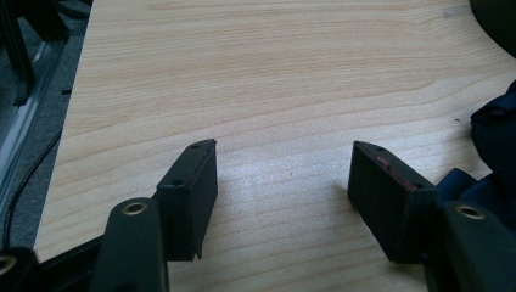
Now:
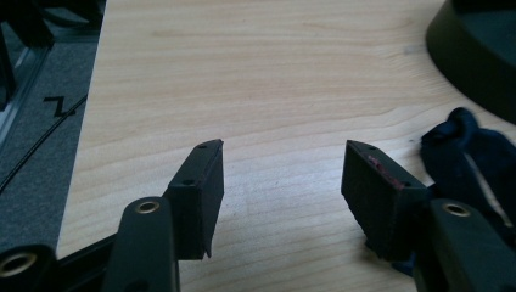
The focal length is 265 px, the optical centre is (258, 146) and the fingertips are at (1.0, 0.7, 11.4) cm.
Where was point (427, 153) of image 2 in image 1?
[480, 135]
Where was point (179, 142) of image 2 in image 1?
[176, 128]
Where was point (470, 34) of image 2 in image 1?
out of view
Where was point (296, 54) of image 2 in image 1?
[312, 22]
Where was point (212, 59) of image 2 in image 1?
[215, 32]
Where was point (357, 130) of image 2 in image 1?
[388, 109]
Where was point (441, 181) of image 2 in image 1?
[501, 170]
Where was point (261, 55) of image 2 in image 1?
[271, 25]
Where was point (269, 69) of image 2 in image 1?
[281, 41]
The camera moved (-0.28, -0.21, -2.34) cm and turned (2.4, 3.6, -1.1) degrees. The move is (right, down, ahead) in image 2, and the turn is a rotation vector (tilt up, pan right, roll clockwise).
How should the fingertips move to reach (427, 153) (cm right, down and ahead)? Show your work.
In image 1: (480, 135)
Lens distortion: small
Corrected for the turn = (480, 135) rotated by (-2.4, -3.6, 1.1) degrees = (453, 150)
Shift in x = 453 - 427 = 26 px
Pixels from centre = 453 - 258 = 195 px
Depth = (focal length * move right - pixels from centre * move ahead) / shift = (265 * (-0.28) - 195 * (-2.34)) / 26 = (-74.2 - (-456.3)) / 26 = 382.1 / 26 = 14.7 cm
Right of the camera = (x - centre x) * depth / focal length = (427 - 258) * 14.7 / 265 = 9.4 cm
Down from the camera = (y - centre y) * depth / focal length = (153 - 146) * 14.7 / 265 = 0.4 cm
Offset = (right, down, depth) - fingertips = (9.4, 0.4, 14.7) - (1.0, 0.7, 11.4) = (8.4, -0.3, 3.3) cm
Would the fingertips close on that exact spot? no
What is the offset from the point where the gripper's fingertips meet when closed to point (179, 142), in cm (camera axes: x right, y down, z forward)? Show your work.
In image 1: (176, 128)
Lens distortion: small
Corrected for the turn = (176, 128) rotated by (-2.4, -3.6, 1.1) degrees = (158, 137)
Shift in x = 158 - 179 = -21 px
Pixels from centre = 158 - 258 = -100 px
Depth = (focal length * move right - pixels from centre * move ahead) / shift = (265 * (-0.28) - (-100) * (-2.34)) / (-21) = (-74.2 - 234) / (-21) = -308.2 / (-21) = 14.7 cm
Right of the camera = (x - centre x) * depth / focal length = (179 - 258) * 14.7 / 265 = -4.4 cm
Down from the camera = (y - centre y) * depth / focal length = (142 - 146) * 14.7 / 265 = -0.2 cm
Offset = (right, down, depth) - fingertips = (-4.4, -0.2, 14.7) - (1.0, 0.7, 11.4) = (-5.4, -0.9, 3.3) cm
Would the fingertips close on that exact spot? no
